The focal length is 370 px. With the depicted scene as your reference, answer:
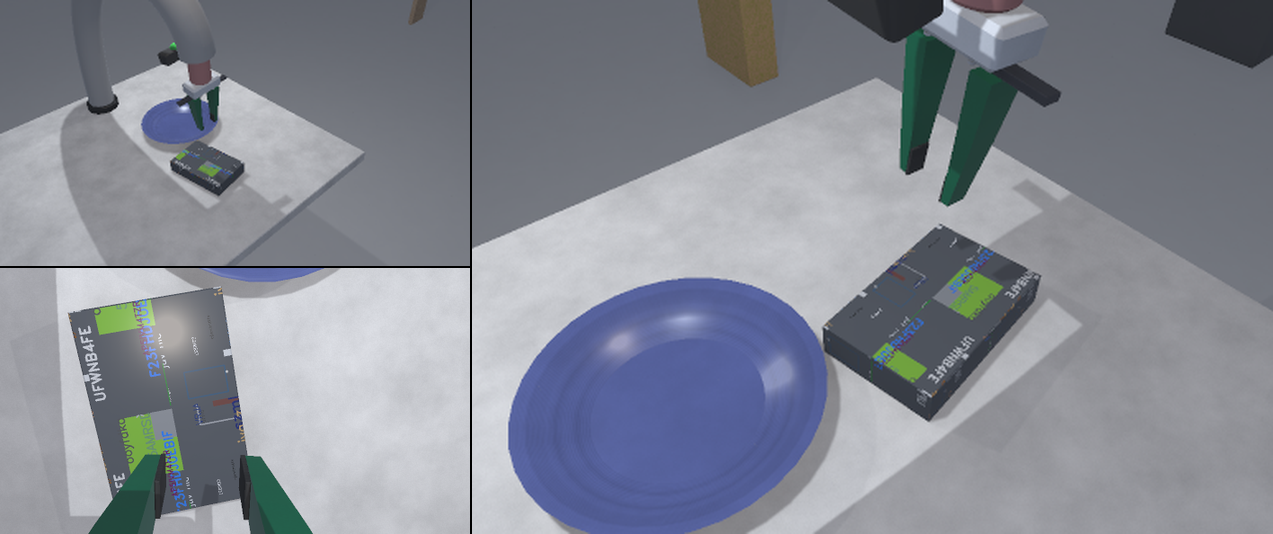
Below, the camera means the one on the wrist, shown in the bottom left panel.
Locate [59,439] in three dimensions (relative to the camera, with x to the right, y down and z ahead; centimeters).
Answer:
(-13.0, 2.8, 27.0)

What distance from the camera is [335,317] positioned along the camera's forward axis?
0.285 m

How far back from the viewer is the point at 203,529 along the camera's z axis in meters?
0.309

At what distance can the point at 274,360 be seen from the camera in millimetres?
285

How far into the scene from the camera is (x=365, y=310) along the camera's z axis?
28.8 cm

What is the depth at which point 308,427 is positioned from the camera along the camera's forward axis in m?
0.303

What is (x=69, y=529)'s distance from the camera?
0.289m

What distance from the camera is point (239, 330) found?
10.81 inches

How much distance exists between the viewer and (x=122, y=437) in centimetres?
24.7

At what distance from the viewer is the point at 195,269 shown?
258mm

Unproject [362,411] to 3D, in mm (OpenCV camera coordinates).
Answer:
(101, 8, 308)
